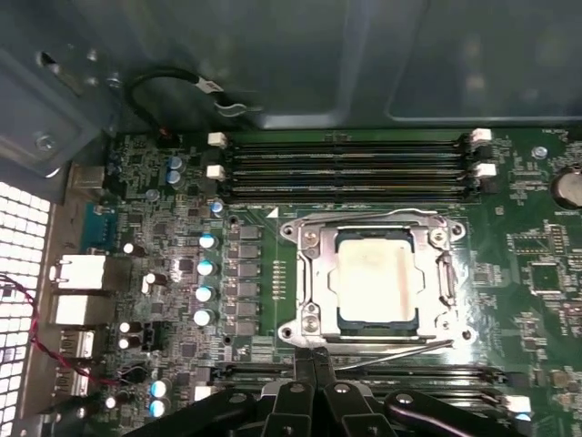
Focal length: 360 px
Pixel (163, 126) has a depth from the camera of 21.4cm.
Straight-line distance, the thin metal locking lever at (401, 352) to the silvery cpu cover at (314, 273): 6.1cm.
distance from pixel (562, 370) to pixel (69, 378) is roughly 25.0cm
The camera sees pixel (410, 262) at a depth of 19.0cm.
From the viewpoint of this photo, the thin metal locking lever at (401, 352) is 18.5cm away.
The straight-line distance between pixel (559, 320) and pixel (308, 279) is 13.4cm.
